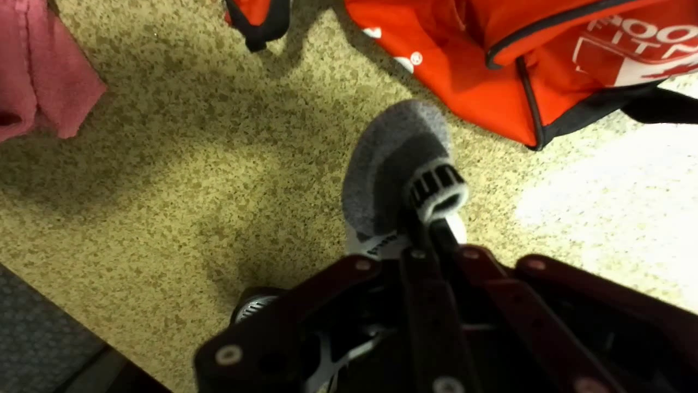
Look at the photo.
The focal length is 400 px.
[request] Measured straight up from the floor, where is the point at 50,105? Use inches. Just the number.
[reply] 1.3
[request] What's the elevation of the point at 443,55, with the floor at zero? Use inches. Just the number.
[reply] 2.0
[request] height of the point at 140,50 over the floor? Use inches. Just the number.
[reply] 0.0
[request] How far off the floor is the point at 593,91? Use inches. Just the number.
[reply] 0.6
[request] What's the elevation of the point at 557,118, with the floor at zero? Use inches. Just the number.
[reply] 1.3
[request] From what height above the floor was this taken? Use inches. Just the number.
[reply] 14.7
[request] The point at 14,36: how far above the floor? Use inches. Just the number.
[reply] 1.5
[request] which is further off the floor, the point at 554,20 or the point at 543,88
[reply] point at 554,20
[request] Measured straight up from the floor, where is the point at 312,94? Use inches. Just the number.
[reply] 0.0
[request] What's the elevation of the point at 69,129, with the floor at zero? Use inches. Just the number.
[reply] 1.1
